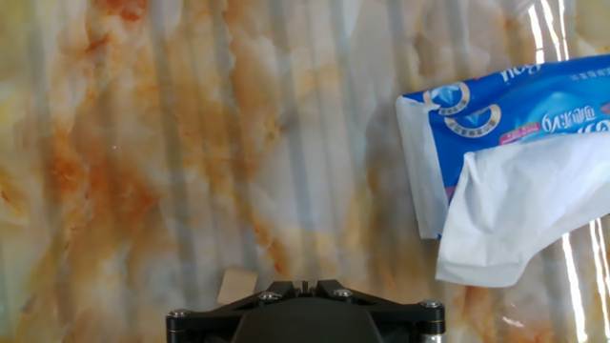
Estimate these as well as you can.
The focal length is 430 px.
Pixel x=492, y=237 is five centimetres above the table.
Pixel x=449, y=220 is four centimetres above the table.
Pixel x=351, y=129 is zero centimetres above the table.
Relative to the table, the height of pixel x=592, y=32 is zero centimetres.
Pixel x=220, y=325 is sixteen centimetres above the table.
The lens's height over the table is twenty-nine centimetres.
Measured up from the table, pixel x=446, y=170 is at four centimetres.
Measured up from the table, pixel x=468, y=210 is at five centimetres.
